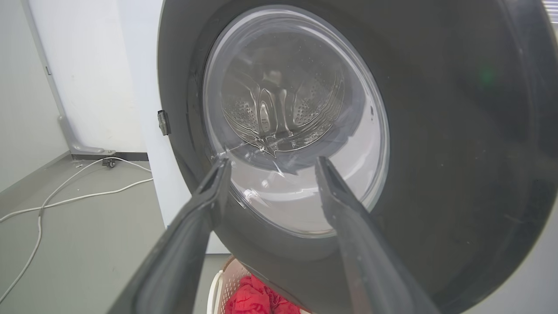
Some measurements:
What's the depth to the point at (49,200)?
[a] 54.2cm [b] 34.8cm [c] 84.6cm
c
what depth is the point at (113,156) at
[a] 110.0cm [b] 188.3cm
a
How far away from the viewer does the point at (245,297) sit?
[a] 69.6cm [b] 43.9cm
b
